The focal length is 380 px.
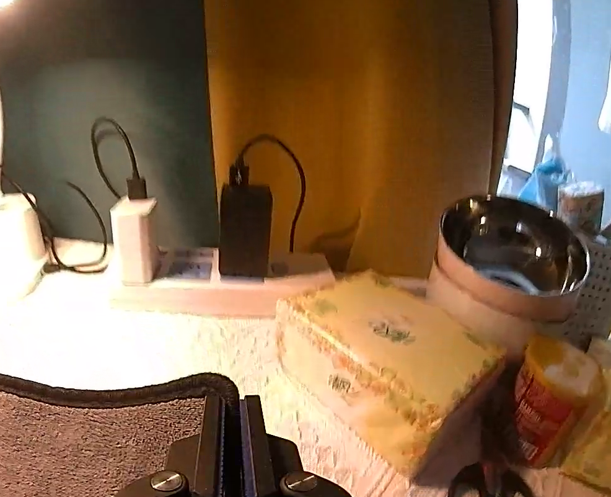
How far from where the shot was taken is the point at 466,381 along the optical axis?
174 mm

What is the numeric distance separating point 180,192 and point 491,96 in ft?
0.966

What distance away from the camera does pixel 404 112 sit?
0.281 meters

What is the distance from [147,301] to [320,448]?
171mm

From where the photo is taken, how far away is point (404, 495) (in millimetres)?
161

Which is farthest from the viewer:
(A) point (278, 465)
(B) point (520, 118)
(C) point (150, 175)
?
(B) point (520, 118)

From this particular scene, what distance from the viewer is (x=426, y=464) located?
6.72 inches

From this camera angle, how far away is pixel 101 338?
23.6 cm

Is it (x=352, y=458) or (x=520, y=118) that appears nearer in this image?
(x=352, y=458)

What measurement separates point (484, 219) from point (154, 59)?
0.292 m

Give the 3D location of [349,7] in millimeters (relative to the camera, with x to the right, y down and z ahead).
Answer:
(43, -189, 256)

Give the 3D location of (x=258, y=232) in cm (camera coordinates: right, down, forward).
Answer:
(-3.4, -1.2, 28.2)

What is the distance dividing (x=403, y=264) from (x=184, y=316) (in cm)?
20.1

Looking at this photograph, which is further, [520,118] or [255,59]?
[520,118]

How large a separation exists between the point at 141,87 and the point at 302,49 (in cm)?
13.7

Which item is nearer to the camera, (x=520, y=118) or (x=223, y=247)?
(x=223, y=247)

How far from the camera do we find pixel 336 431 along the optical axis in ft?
0.644

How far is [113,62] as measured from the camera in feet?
0.888

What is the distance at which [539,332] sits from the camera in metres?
0.205

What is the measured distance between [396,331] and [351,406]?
49 millimetres

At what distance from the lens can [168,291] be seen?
273 millimetres

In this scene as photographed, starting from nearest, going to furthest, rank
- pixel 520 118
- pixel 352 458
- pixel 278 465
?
pixel 278 465 → pixel 352 458 → pixel 520 118

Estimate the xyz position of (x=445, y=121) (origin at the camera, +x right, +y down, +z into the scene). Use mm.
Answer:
(118, -106, 288)
